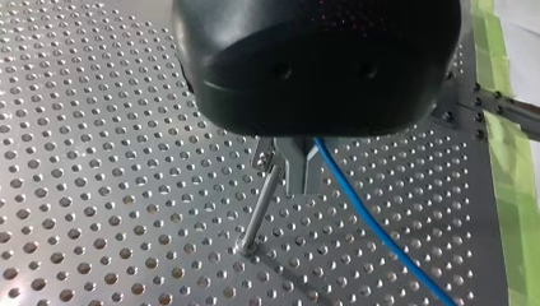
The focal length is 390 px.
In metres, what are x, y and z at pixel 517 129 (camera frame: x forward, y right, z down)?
(0.473, 0.296, -0.043)

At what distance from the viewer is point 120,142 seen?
338mm

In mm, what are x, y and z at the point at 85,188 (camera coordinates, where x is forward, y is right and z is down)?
(305, -148, 18)

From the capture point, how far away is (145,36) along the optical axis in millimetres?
424

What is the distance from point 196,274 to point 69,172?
0.435 ft

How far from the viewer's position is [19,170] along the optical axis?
301 millimetres

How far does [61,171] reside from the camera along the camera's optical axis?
0.311 metres

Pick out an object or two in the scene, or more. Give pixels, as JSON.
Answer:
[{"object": "blue cable", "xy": [382, 233]}]

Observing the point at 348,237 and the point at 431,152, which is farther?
the point at 431,152

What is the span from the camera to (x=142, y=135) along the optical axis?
0.348 meters

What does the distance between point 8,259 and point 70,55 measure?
0.693ft

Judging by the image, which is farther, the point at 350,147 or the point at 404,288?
the point at 350,147

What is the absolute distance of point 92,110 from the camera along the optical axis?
0.353 meters

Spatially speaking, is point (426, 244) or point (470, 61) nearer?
point (426, 244)

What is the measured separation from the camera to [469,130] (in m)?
0.455

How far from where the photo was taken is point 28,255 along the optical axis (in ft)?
0.874

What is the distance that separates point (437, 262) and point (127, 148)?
286 mm

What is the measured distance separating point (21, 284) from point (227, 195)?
0.513 feet
